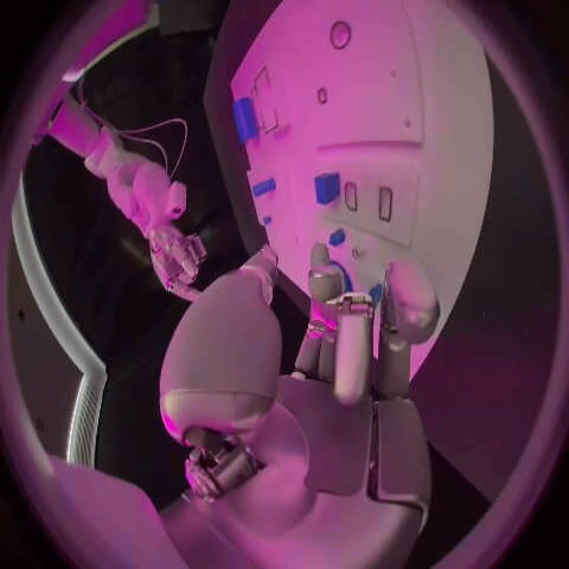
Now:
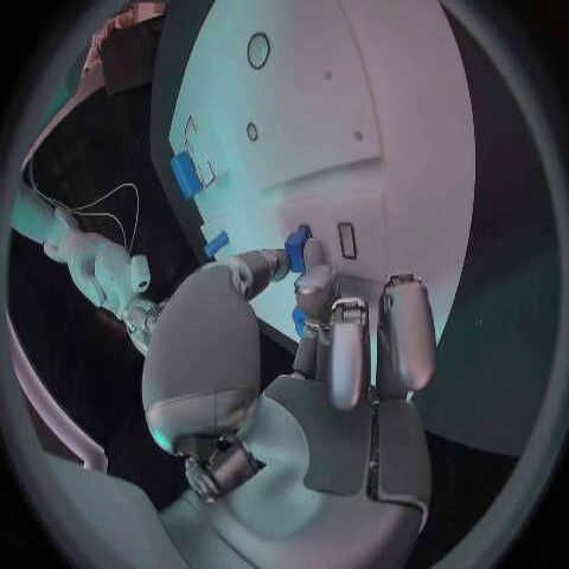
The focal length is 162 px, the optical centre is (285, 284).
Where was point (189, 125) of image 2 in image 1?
[261, 73]
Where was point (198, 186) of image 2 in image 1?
[255, 132]
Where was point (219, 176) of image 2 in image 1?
[282, 125]
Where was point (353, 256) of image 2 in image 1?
[387, 218]
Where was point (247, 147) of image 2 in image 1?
[314, 107]
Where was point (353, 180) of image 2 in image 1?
[398, 156]
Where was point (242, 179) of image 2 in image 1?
[302, 134]
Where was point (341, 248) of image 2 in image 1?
[379, 209]
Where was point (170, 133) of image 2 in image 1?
[234, 78]
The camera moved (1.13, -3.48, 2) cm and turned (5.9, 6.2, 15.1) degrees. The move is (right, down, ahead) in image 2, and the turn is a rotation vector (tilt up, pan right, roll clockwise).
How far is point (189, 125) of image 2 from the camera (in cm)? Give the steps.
Match in image 1: (261, 73)
Lens distortion: too large to triangulate
Depth by eye ~ 12.9 cm
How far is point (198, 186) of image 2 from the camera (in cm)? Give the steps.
Match in image 1: (255, 132)
Lens distortion: too large to triangulate
Depth by eye ~ 21.0 cm
